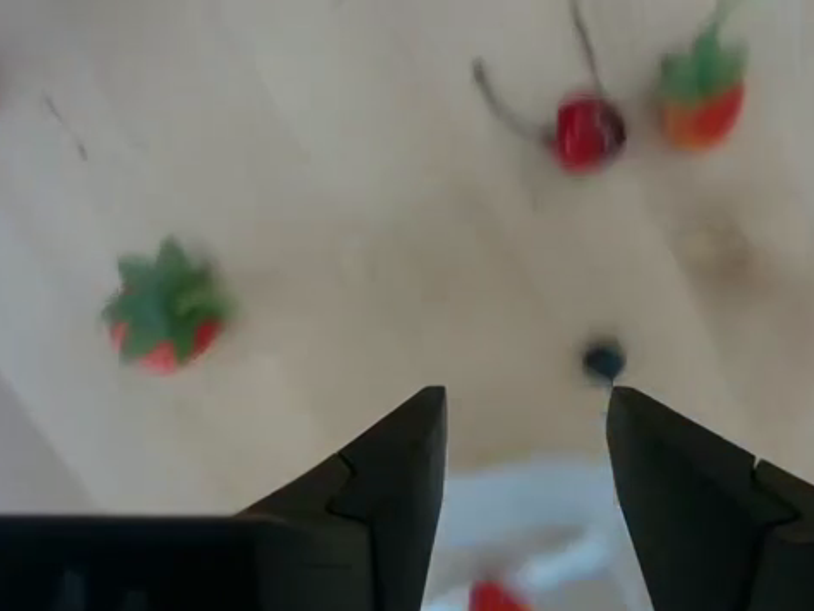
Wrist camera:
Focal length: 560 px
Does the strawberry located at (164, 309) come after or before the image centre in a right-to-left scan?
after

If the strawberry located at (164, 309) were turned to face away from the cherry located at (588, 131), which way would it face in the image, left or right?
left

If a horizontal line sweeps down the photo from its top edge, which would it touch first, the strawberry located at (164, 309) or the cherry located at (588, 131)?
the cherry

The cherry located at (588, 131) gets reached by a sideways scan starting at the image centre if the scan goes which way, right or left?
right

